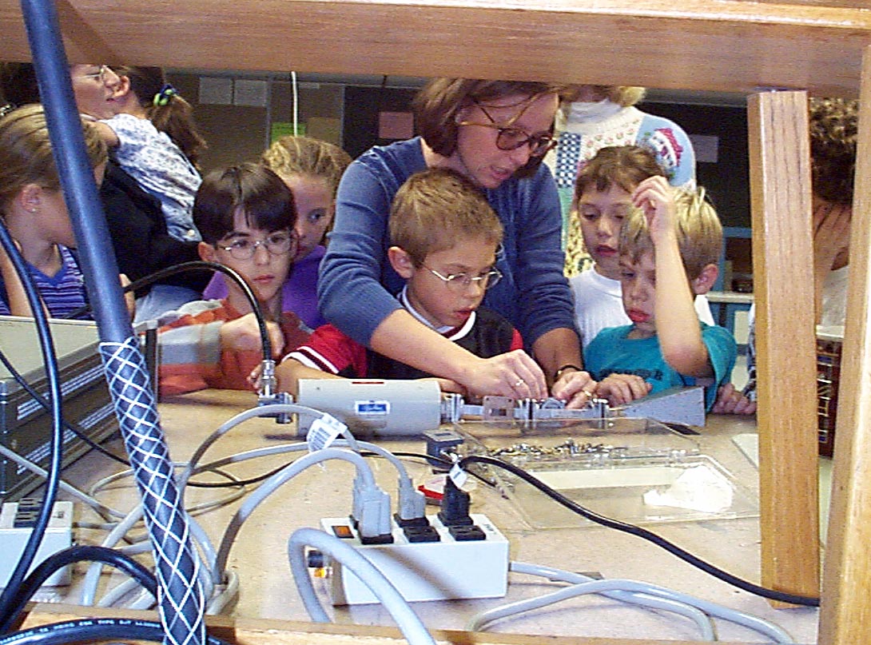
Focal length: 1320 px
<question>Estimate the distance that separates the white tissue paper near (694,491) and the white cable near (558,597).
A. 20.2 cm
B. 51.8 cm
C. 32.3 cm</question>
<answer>B.</answer>
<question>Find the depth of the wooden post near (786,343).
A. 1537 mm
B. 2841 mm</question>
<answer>A.</answer>
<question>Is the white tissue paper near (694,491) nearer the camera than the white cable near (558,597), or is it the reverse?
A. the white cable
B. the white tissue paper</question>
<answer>A.</answer>
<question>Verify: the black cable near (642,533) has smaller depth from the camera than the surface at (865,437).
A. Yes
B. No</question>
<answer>B.</answer>
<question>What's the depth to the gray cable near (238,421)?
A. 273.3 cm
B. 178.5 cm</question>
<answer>B.</answer>
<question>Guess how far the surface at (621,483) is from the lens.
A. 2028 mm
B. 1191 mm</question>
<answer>A.</answer>
